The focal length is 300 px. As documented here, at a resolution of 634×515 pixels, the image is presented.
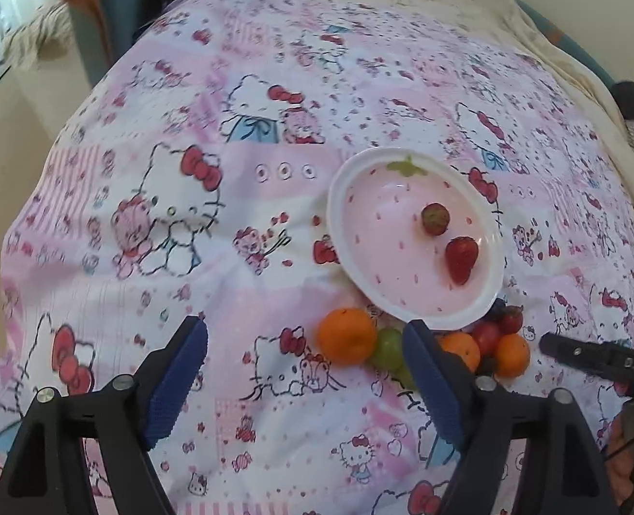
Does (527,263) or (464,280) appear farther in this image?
(527,263)

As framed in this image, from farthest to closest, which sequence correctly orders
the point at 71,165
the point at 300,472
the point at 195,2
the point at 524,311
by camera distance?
1. the point at 195,2
2. the point at 524,311
3. the point at 71,165
4. the point at 300,472

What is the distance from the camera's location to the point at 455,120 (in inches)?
14.62

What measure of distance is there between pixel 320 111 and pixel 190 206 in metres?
0.19

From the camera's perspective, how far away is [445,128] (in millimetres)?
353

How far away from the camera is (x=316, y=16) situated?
463 mm

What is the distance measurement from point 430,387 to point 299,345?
0.14 meters

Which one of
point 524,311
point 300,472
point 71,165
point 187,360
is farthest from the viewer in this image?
point 524,311

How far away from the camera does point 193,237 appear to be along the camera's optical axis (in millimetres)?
236

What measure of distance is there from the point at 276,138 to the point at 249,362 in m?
0.21

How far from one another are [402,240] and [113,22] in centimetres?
48.3

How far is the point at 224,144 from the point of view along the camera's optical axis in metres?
0.26

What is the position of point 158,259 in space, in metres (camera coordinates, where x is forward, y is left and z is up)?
(0.218, 0.128, -0.002)

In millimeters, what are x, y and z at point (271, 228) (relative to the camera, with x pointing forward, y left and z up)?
(257, 39, 25)

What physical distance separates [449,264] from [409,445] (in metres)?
0.17

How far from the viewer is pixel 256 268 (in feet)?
0.77

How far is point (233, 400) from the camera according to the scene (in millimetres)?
187

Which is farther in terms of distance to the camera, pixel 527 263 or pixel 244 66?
pixel 244 66

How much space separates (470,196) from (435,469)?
283 mm

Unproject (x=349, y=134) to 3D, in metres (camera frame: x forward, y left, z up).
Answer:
(0.315, -0.038, 0.138)

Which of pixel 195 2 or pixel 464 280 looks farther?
pixel 195 2

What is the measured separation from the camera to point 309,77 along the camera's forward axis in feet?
1.15

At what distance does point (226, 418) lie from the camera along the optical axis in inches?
7.16
